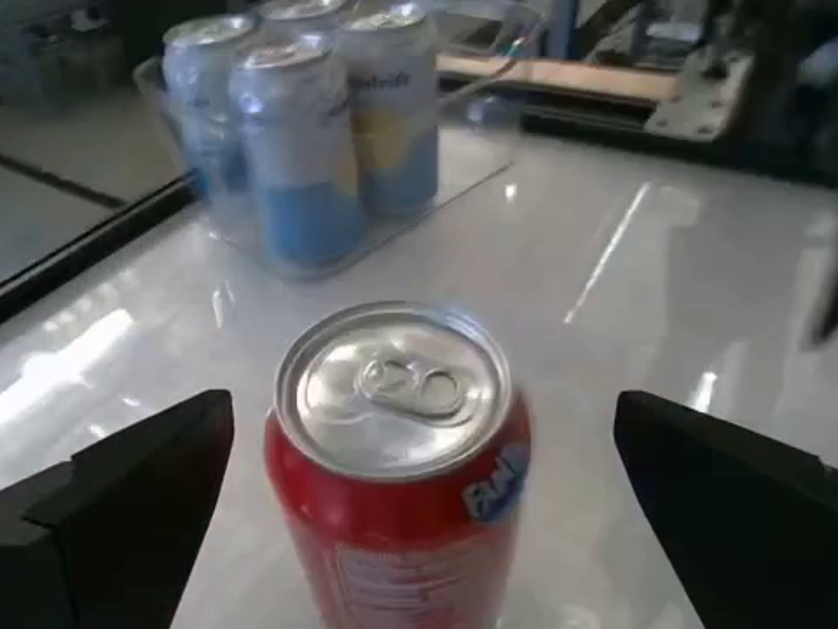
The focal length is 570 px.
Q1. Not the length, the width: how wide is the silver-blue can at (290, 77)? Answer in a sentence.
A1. Side to side, the width of the silver-blue can at (290, 77) is about 5.9 cm.

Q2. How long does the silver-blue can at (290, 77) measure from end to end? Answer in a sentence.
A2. In the real world, the longest dimension of the silver-blue can at (290, 77) is about 12.5 cm.

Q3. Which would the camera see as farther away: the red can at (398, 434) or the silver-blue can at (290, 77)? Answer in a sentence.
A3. Of the red can at (398, 434) and the silver-blue can at (290, 77), the one with the larger depth is the silver-blue can.

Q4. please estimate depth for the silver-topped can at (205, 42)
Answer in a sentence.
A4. Looking through the camera, the silver-topped can at (205, 42) is about 32.4 cm away.

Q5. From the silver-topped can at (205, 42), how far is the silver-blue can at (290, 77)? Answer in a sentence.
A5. The vector from the silver-topped can at (205, 42) to the silver-blue can at (290, 77) has a length of 7.6 cm.

